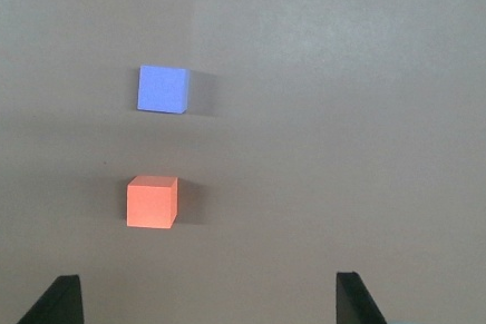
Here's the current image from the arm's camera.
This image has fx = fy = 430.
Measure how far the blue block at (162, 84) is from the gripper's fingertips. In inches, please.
17 inches

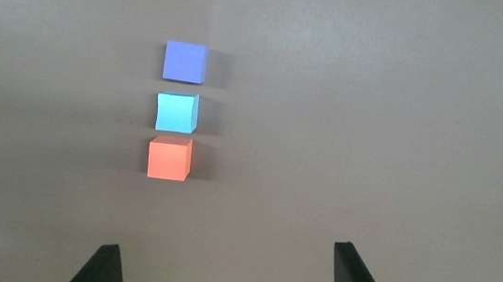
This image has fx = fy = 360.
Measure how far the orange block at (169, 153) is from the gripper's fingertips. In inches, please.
18 inches

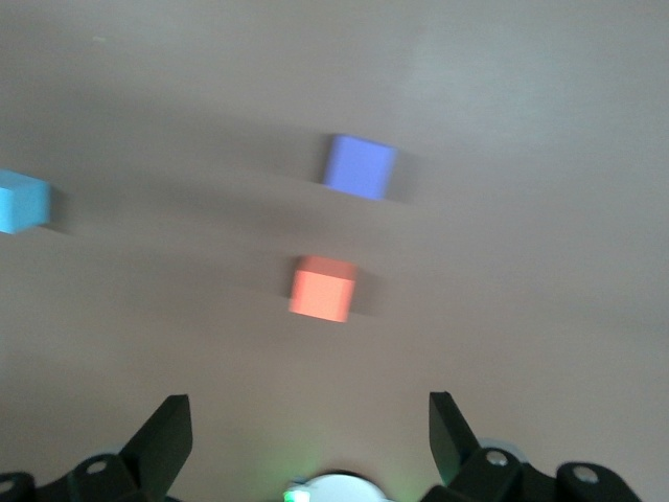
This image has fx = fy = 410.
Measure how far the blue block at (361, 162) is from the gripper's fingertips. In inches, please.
13 inches

